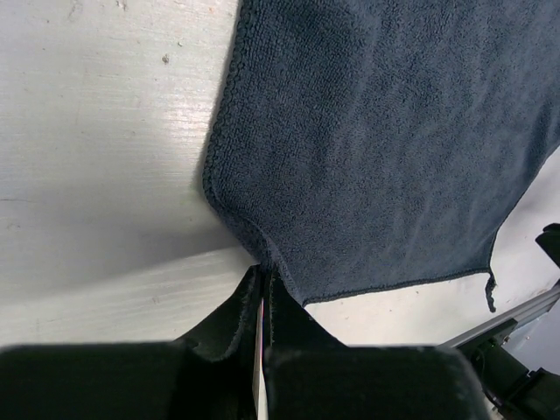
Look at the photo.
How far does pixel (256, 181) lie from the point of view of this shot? 148mm.
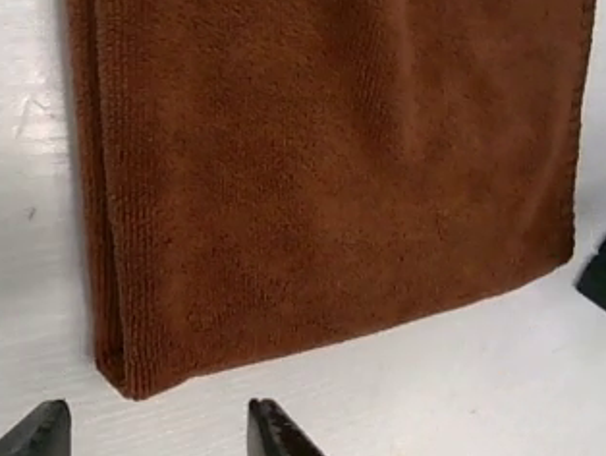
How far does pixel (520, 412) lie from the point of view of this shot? 303mm.
